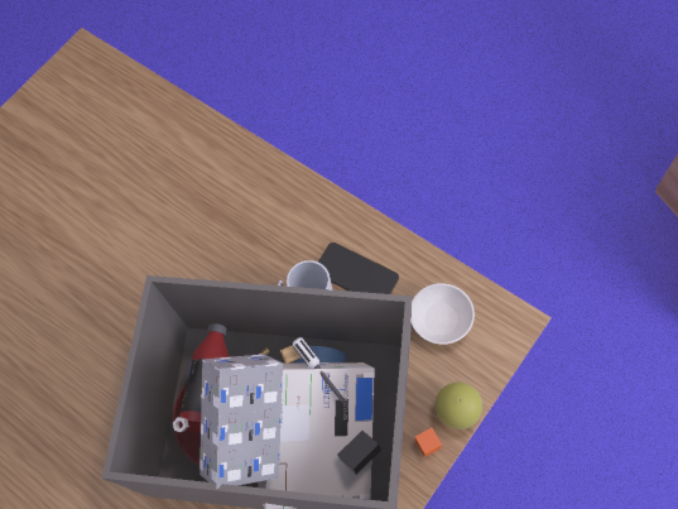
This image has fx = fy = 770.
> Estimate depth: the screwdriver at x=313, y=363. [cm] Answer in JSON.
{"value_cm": 112.6}
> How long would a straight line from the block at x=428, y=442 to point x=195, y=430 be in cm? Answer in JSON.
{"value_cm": 36.9}
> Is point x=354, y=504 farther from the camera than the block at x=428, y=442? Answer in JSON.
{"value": false}
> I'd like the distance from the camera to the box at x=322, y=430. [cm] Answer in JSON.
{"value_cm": 113.2}
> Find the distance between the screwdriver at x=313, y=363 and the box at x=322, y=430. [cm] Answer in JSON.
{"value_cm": 10.2}
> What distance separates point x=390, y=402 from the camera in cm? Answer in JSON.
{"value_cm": 126.8}
